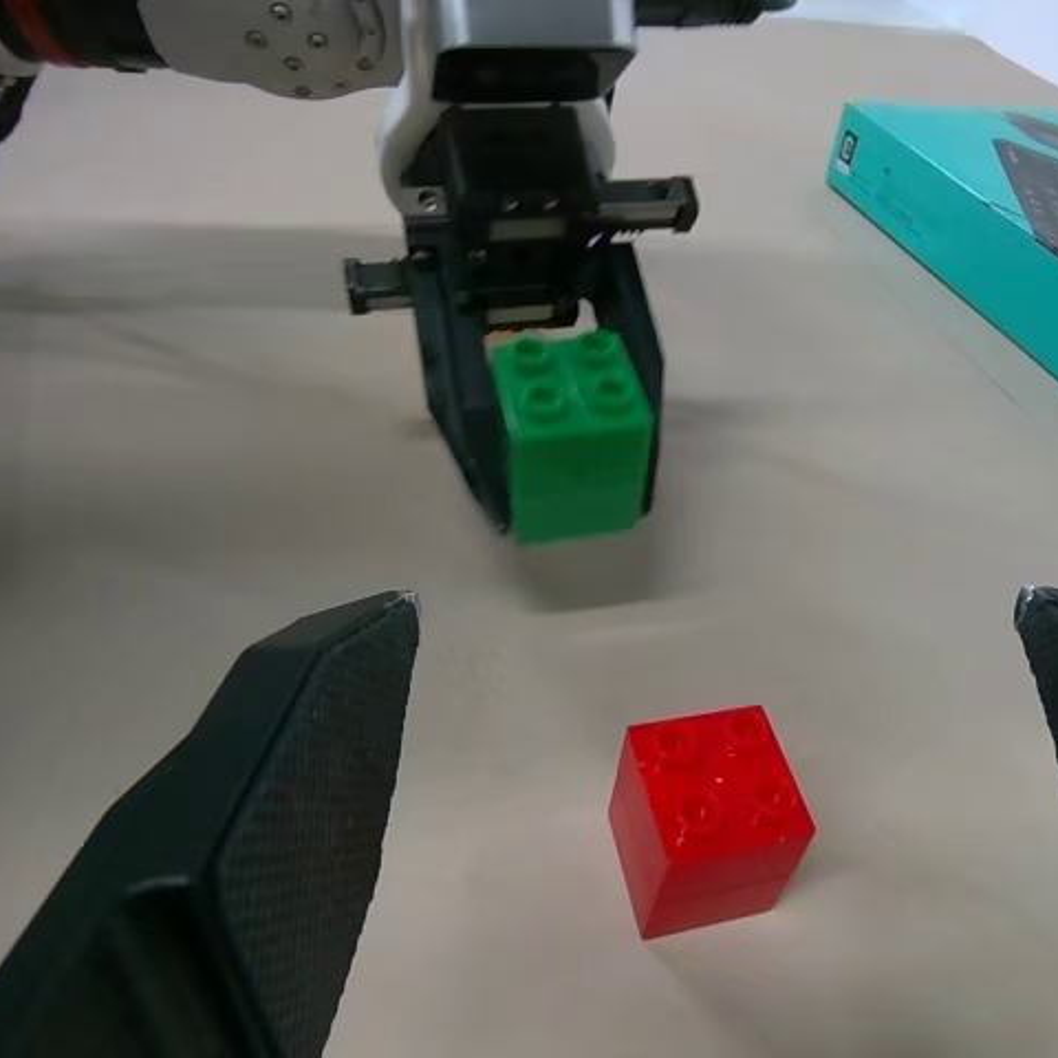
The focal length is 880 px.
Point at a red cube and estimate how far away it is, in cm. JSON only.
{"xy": [708, 816], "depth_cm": 15.7}
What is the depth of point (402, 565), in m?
0.242
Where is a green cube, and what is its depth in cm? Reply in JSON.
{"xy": [576, 413], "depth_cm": 19.2}
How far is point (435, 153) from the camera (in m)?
0.221
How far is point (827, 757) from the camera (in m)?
0.219
